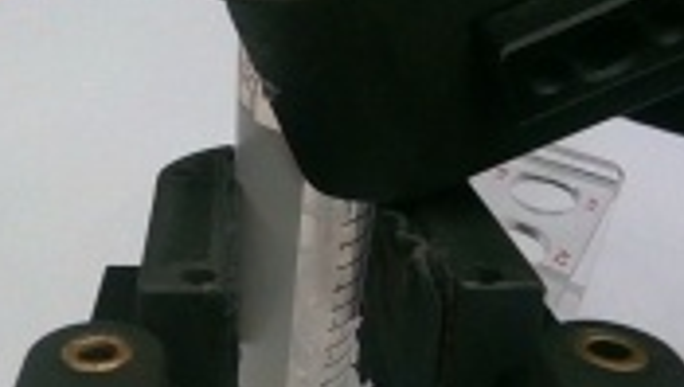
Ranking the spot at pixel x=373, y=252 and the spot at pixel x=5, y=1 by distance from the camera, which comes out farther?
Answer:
spot at pixel x=5, y=1
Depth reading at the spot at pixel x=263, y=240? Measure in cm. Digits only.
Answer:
8.8
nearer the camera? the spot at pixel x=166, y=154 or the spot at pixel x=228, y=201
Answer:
spot at pixel x=228, y=201
